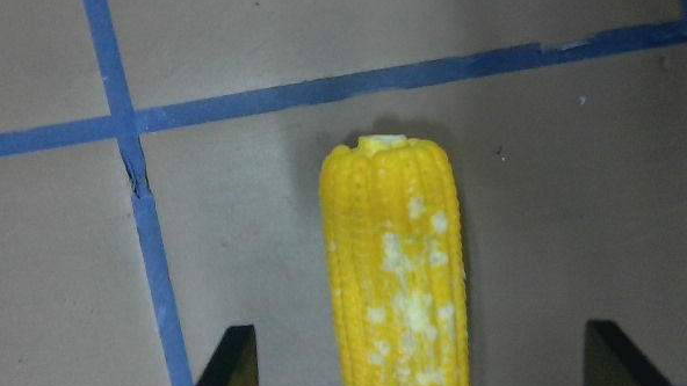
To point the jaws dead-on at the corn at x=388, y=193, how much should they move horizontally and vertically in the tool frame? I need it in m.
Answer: 0.008m left, 0.038m up.
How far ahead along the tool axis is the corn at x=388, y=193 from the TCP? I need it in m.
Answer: ~0.029m.
